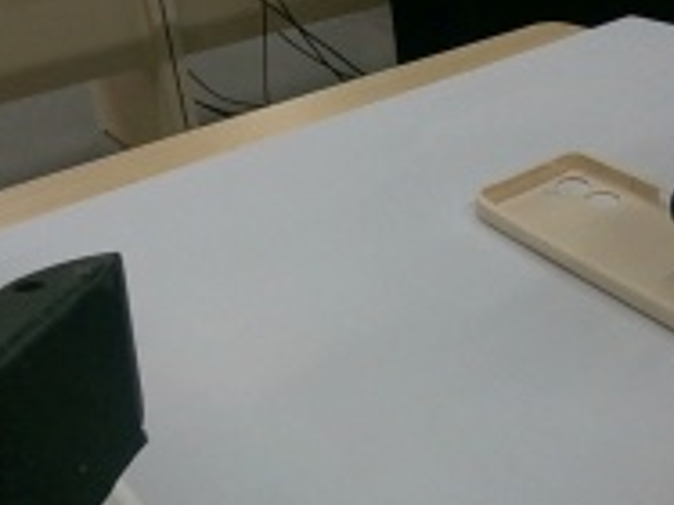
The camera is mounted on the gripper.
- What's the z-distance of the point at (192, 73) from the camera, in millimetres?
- ~2089 mm
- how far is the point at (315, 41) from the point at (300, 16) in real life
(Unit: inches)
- ~6.8 in
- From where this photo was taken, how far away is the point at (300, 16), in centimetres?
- ~183.9 cm
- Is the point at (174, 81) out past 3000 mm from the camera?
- no
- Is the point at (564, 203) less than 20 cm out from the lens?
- no
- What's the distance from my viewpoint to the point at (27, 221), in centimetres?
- ~44.0 cm
